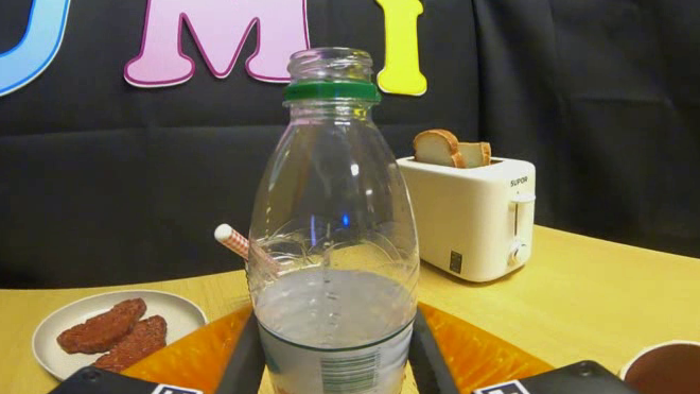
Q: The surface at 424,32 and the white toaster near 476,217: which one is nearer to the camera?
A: the white toaster near 476,217
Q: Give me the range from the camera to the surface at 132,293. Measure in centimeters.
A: 35.7 centimeters
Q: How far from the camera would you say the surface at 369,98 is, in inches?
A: 4.2 inches
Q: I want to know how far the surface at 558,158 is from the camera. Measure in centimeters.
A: 88.0 centimeters
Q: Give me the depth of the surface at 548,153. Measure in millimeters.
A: 898 millimeters
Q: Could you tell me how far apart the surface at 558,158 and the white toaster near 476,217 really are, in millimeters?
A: 701 millimeters
